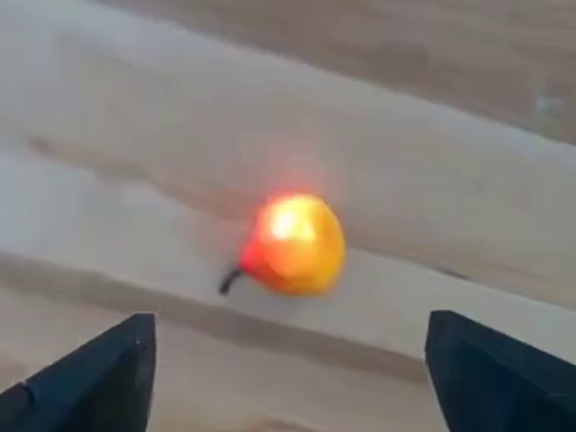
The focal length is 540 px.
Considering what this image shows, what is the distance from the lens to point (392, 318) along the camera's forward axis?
194 millimetres

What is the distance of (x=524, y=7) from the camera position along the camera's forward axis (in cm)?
15.8

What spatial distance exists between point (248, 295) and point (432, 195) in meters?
0.07

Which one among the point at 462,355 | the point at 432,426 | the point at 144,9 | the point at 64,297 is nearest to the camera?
the point at 462,355

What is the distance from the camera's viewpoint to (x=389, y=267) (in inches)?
7.33

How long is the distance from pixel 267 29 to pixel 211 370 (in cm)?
12.2

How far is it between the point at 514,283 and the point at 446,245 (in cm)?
2.9

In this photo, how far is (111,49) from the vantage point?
0.16 meters

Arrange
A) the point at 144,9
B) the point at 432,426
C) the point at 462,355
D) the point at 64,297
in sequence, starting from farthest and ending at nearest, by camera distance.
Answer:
the point at 432,426 → the point at 64,297 → the point at 144,9 → the point at 462,355

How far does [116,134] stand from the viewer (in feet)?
0.55

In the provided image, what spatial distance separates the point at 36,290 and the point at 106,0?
0.333 ft

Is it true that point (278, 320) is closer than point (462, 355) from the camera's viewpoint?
No

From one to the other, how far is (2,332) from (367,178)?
0.14 metres

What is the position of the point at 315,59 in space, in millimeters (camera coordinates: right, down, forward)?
(8, -45, 161)

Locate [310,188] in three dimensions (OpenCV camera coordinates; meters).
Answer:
(0.007, -0.009, 0.175)

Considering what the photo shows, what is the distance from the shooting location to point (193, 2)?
154 mm

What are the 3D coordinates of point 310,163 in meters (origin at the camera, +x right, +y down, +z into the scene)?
(0.007, -0.016, 0.172)

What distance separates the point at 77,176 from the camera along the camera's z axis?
0.563ft

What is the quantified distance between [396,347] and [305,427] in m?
0.05

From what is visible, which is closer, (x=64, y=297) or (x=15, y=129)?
(x=15, y=129)

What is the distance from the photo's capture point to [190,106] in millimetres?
165

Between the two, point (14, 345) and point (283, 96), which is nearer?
point (283, 96)

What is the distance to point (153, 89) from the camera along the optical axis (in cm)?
16.3
